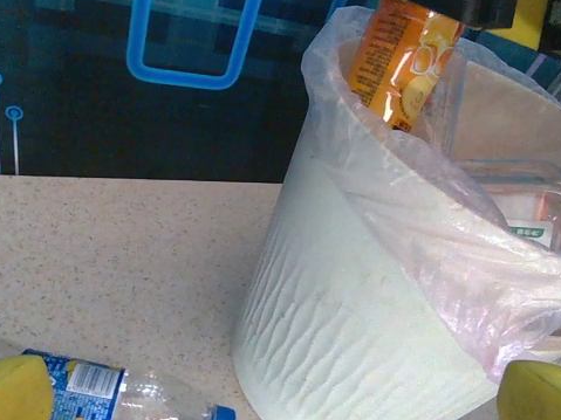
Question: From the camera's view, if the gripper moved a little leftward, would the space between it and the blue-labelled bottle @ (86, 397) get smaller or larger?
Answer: smaller

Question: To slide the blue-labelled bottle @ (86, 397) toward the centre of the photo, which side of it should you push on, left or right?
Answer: left

